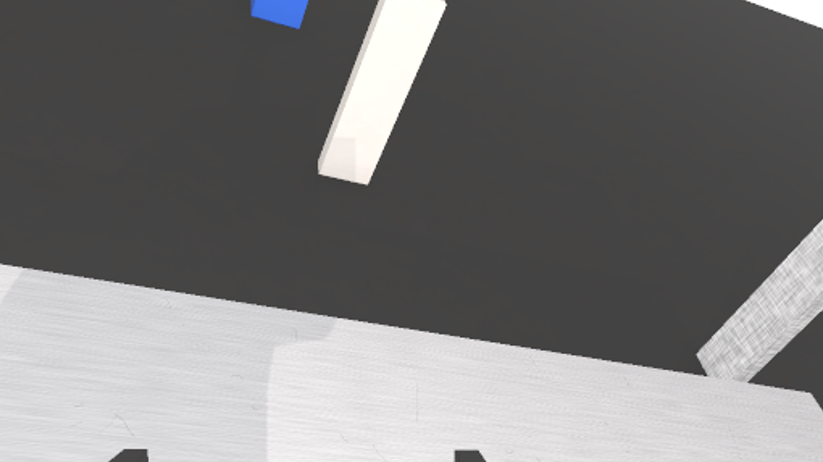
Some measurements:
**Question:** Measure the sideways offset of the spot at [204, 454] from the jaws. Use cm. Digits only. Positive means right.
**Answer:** -8

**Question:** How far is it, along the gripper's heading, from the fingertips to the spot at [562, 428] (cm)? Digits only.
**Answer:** 36

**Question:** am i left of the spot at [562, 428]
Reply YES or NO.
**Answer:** YES

